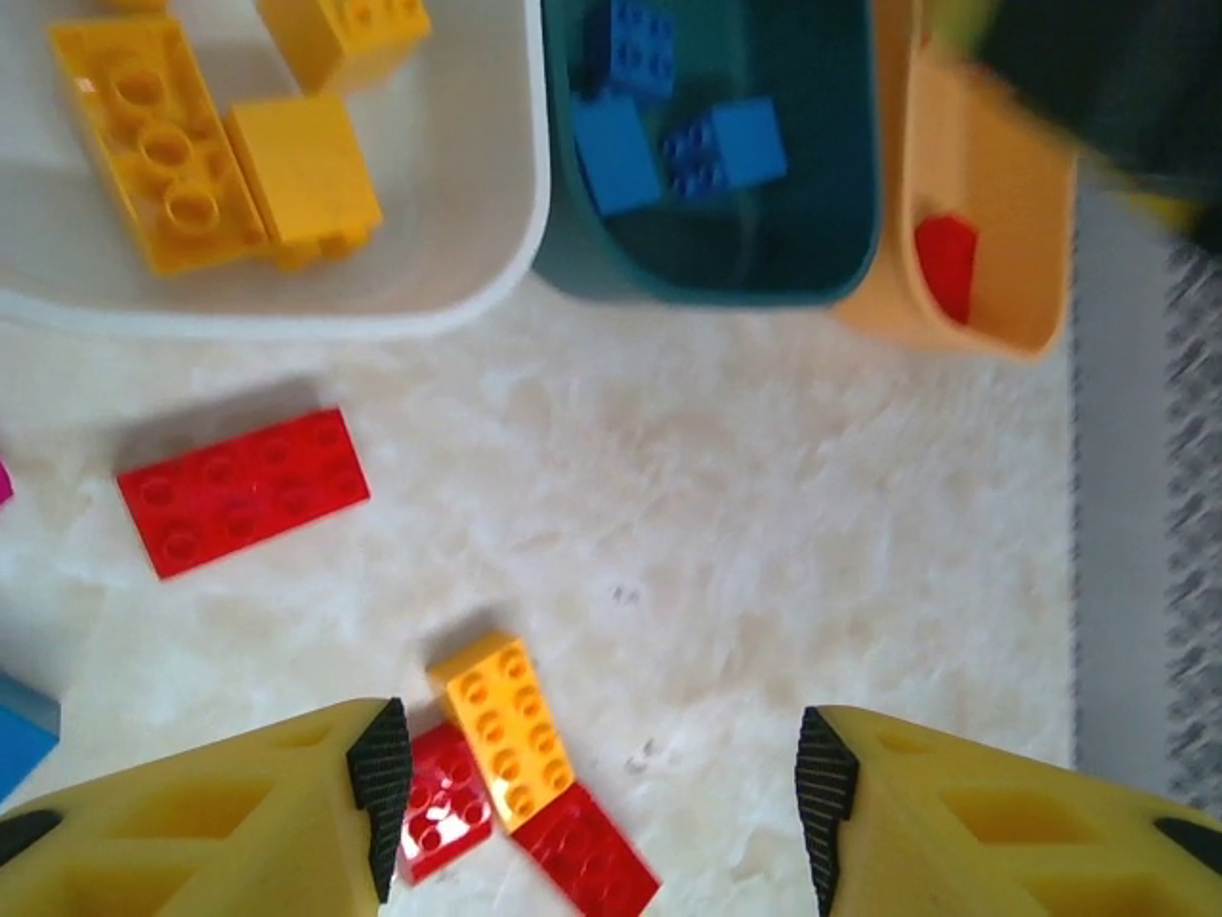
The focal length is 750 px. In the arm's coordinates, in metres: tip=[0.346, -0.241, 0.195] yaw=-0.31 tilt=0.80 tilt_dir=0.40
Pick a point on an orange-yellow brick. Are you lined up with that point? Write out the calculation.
Orange-yellow brick: at (503, 730)
Spot straight below the gripper: (253, 585)
Gap right in the image: about 0.078 m
Gap up in the image: about -0.054 m
Image right, in the arm's axes = (cos(yaw), sin(yaw)) = (cos(-0.31), sin(-0.31)) = (0.952, -0.305)
Image up, in the arm's axes = (-sin(yaw), cos(yaw)) = (0.305, 0.952)
Move = gap right * image right + gap up * image up = 0.078 * (0.952, -0.305) + (-0.054) * (0.305, 0.952) = (0.058, -0.075) m
Goal = tip + move = (0.346, -0.241) + (0.058, -0.075) = (0.404, -0.316) m
Length of the move = sqrt(0.058^2 + (-0.075)^2) = 0.095 m
Lined up (within 0.02 m)? 0.095 >= 0.02, so no
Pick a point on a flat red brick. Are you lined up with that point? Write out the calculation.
Flat red brick: at (243, 488)
Spot straight below the gripper: (253, 585)
Gap right in the image: about -0.008 m
Gap up in the image: about 0.031 m
Image right, in the arm's axes = (cos(yaw), sin(yaw)) = (cos(-0.31), sin(-0.31)) = (0.952, -0.305)
Image up, in the arm's axes = (-sin(yaw), cos(yaw)) = (0.305, 0.952)
Move = gap right * image right + gap up * image up = -0.008 * (0.952, -0.305) + 0.031 * (0.305, 0.952) = (0.002, 0.032) m
Goal = tip + move = (0.346, -0.241) + (0.002, 0.032) = (0.348, -0.209) m
Length of the move = sqrt(0.002^2 + 0.032^2) = 0.032 m
Lined up (within 0.02 m)? 0.032 >= 0.02, so no
